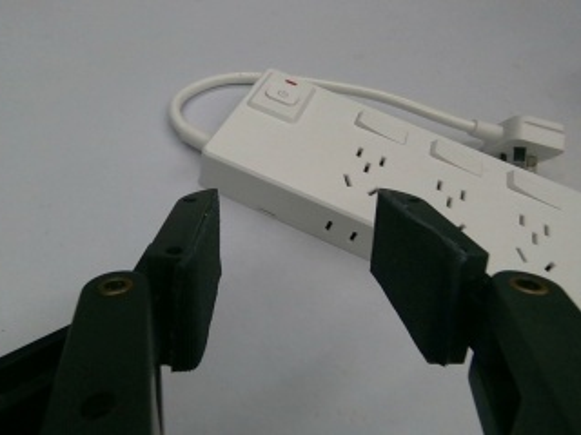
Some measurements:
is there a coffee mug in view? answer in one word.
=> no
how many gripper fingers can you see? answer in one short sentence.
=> there are two gripper fingers.
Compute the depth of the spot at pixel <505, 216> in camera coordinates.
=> 0.202 metres.
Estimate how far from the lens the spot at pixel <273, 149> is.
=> 0.197 metres.
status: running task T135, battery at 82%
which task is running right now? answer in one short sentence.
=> the task running is T135.
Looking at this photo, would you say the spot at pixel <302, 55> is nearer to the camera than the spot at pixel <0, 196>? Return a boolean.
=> False
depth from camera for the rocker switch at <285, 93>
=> 0.221 metres.
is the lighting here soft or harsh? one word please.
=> soft
